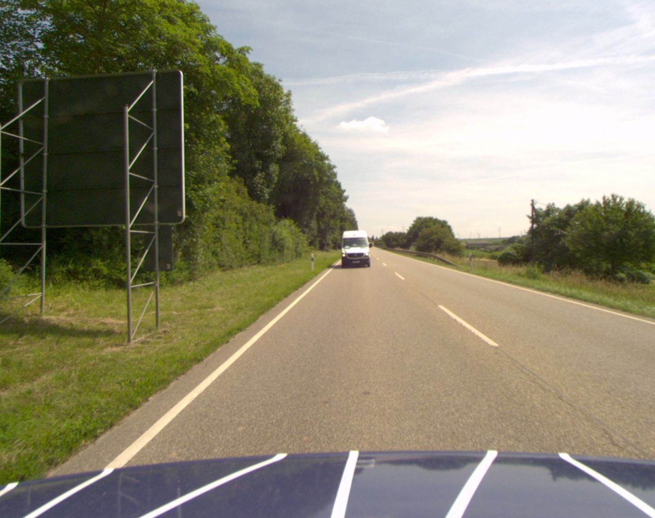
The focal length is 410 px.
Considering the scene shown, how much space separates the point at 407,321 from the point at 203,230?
13198mm

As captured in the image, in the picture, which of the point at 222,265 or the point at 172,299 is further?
the point at 222,265

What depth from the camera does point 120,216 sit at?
839 centimetres

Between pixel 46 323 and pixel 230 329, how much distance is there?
3458mm

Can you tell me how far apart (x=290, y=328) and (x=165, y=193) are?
3625 millimetres

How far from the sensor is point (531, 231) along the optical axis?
52021mm

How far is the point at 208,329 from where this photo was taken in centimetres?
874

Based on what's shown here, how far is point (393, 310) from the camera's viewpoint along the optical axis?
10.4 m

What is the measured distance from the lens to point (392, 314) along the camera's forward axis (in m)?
9.76

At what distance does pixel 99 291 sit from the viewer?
38.6 ft

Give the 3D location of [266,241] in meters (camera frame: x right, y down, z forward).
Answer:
(-4.03, -1.22, 28.19)

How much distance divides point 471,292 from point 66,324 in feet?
38.8

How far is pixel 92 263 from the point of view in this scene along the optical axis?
12117mm

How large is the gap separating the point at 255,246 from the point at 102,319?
15.7 metres

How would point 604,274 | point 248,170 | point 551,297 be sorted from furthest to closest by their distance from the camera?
point 604,274, point 248,170, point 551,297

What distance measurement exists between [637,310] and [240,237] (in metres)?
18.9

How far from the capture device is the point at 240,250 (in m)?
23.7

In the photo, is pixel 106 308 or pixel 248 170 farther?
pixel 248 170

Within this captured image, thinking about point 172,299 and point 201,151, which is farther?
point 201,151

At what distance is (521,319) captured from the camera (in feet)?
29.6

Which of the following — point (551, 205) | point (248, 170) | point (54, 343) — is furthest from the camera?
point (551, 205)

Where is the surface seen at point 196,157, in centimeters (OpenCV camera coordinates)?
(-495, -391, 1595)

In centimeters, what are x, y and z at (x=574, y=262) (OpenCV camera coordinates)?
(2896, 40, 4577)
